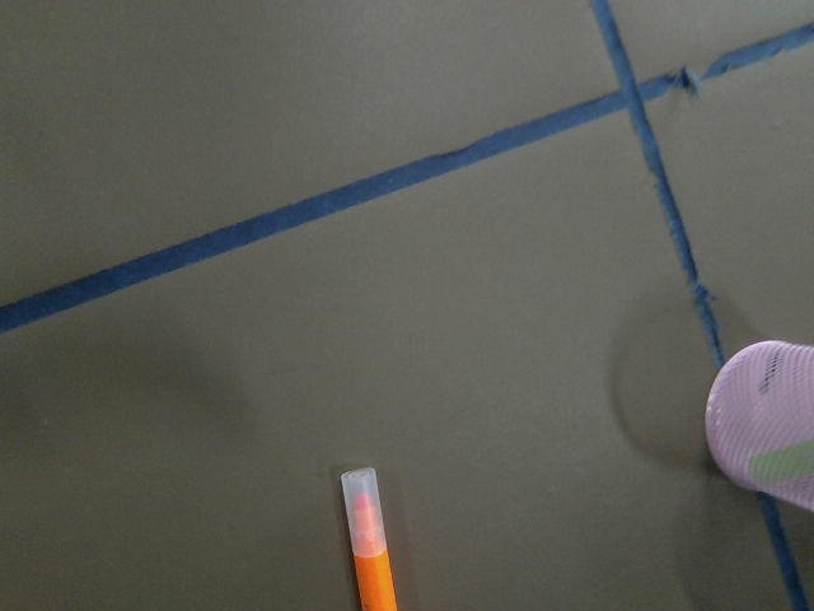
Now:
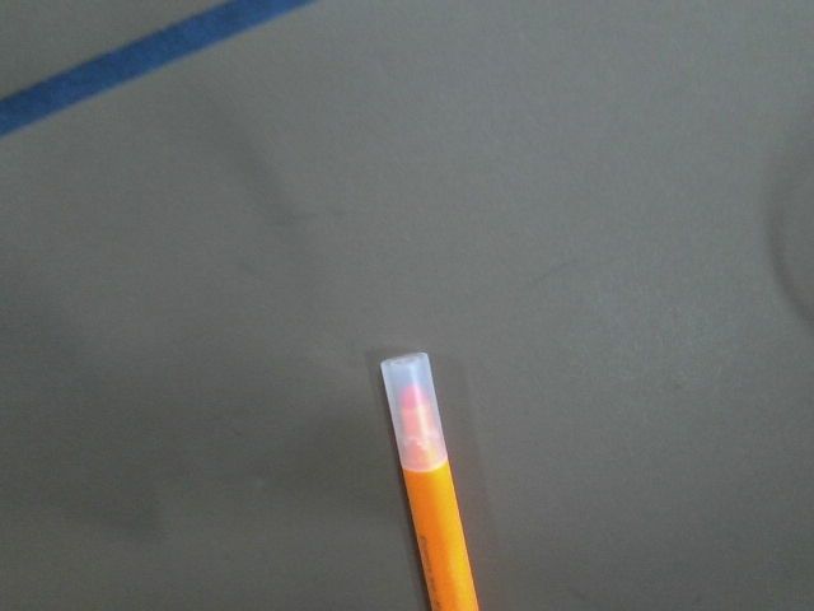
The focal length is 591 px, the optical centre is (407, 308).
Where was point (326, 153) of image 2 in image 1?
[310, 326]
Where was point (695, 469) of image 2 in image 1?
[561, 553]
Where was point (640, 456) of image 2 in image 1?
[523, 544]
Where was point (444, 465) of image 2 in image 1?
[384, 552]
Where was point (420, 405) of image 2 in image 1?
[368, 507]
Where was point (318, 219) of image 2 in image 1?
[302, 372]
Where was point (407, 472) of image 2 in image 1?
[357, 558]
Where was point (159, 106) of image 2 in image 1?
[195, 291]
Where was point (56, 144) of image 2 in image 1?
[117, 315]
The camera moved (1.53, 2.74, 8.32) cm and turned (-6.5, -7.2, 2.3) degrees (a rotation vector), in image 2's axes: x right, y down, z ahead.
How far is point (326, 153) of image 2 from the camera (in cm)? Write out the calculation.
In image 1: (310, 326)
Lens distortion: small
With the camera's turn undone = (310, 326) rotated by (6.5, 7.2, -2.3) degrees = (384, 261)
Shift in y = 261 - 153 = 108 px
Pixels from centre = 261 - 308 = -47 px
Depth = (focal length · move down - pixels from centre · move ahead) / shift = (591 · 2.74 - (-47) · 8.32) / 108 = (1619.34 - (-391.04)) / 108 = 2010.38 / 108 = 18.6 cm
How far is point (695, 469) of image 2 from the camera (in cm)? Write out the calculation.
In image 1: (561, 553)
Lens distortion: small
With the camera's turn undone = (561, 553) rotated by (6.5, 7.2, -2.3) degrees = (644, 478)
Shift in x = 644 - 695 = -51 px
Pixels from centre = 644 - 407 = 237 px
Depth = (focal length · move right - pixels from centre · move ahead) / shift = (591 · 1.53 - 237 · 8.32) / (-51) = (904.23 - 1971.84) / (-51) = -1067.61 / (-51) = 20.9 cm
